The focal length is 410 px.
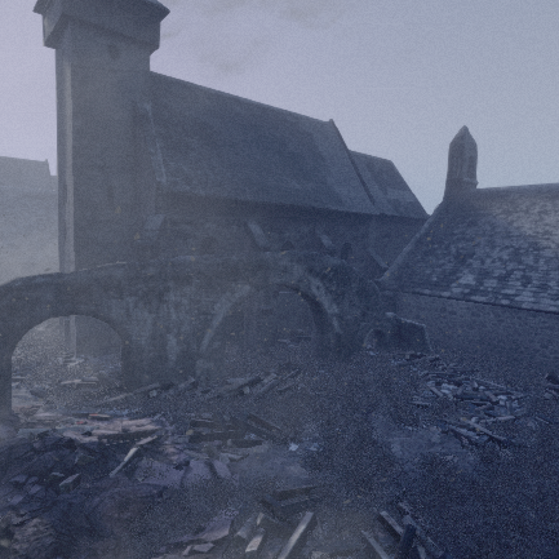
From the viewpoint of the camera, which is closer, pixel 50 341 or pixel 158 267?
pixel 158 267

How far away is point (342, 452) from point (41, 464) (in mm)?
6312

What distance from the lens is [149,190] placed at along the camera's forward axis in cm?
1801

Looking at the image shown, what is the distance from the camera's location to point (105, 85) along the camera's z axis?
18421 mm

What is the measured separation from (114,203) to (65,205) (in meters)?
2.27

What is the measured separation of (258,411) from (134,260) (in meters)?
10.5

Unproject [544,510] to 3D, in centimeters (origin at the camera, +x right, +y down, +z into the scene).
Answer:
(516, 449, 749)

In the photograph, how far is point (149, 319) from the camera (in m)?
13.8

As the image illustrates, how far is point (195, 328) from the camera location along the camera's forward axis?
14.6 m

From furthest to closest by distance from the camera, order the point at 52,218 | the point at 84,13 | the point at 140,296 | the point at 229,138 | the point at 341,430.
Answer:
the point at 52,218 → the point at 229,138 → the point at 84,13 → the point at 140,296 → the point at 341,430

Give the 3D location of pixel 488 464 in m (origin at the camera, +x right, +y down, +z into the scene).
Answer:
(5.05, 4.43, 9.40)

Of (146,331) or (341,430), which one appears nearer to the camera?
(341,430)

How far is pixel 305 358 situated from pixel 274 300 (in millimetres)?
4159

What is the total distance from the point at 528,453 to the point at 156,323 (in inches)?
446

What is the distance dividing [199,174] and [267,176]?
3.89 meters

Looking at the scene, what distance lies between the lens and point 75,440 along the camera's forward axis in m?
9.87

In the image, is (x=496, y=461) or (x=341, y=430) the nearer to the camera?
(x=496, y=461)

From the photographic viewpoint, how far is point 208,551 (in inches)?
259

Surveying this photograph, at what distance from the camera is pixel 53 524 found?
714cm

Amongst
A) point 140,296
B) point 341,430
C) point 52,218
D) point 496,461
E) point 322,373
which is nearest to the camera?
point 496,461

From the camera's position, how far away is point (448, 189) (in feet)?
84.9

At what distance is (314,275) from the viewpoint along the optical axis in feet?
55.4

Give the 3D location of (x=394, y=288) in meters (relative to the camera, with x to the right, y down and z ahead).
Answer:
(6.63, 0.50, 22.81)
